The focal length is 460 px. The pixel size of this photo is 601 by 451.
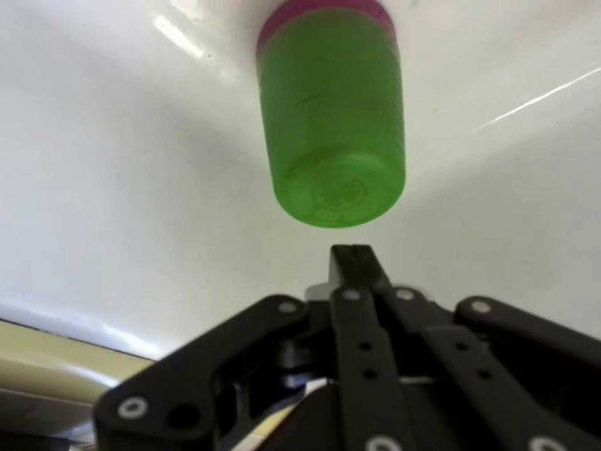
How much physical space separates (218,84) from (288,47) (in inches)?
2.31

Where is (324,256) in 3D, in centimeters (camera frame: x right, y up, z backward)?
(1.6, -2.2, -32.2)

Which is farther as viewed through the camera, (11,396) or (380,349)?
(11,396)

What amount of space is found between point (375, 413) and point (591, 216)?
25.6 cm

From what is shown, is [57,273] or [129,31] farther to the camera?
[129,31]

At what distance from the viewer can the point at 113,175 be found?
213 mm

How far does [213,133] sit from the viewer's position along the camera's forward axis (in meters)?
0.271

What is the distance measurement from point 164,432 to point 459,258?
0.272 meters

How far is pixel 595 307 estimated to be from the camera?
0.865ft

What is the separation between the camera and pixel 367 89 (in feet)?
0.654

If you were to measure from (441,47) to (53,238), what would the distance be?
0.211 metres

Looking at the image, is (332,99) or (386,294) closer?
(386,294)

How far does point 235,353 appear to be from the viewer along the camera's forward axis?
10.0 centimetres

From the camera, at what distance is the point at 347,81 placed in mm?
197

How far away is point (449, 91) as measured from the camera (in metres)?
0.271

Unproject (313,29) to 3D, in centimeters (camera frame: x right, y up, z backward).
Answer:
(0.5, 8.8, -20.8)

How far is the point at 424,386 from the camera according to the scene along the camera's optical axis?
97 mm

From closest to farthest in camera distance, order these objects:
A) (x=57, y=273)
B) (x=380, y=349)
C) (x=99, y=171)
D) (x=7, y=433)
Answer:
(x=380, y=349), (x=57, y=273), (x=99, y=171), (x=7, y=433)

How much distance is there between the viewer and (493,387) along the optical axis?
0.288 ft

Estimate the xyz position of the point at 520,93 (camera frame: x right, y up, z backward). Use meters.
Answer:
(0.125, 0.075, -0.273)

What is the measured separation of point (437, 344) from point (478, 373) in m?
0.011

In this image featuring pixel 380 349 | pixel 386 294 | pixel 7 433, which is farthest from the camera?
pixel 7 433

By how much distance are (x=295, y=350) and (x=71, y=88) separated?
168mm
